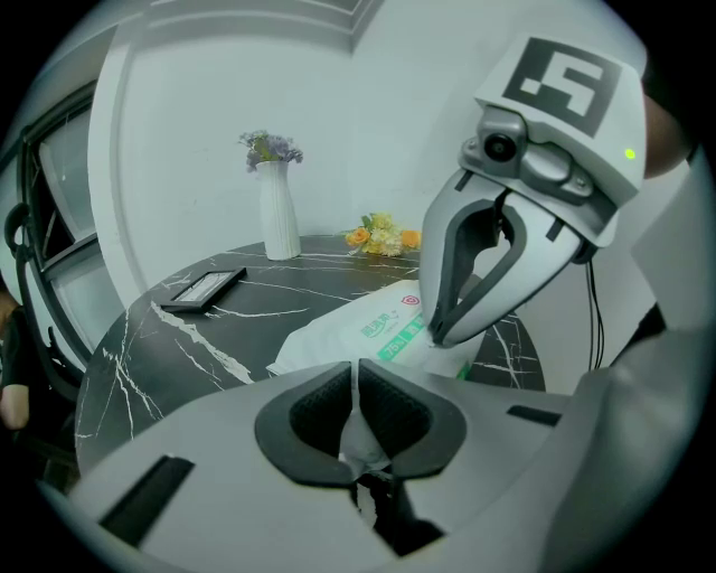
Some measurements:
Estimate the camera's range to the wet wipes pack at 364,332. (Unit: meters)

0.124 m

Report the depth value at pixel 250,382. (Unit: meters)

0.127 m

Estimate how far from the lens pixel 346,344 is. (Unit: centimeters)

11.6 cm

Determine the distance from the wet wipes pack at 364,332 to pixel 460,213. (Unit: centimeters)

10.6 cm

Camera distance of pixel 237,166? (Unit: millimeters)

444 mm

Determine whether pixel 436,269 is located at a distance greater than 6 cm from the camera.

yes

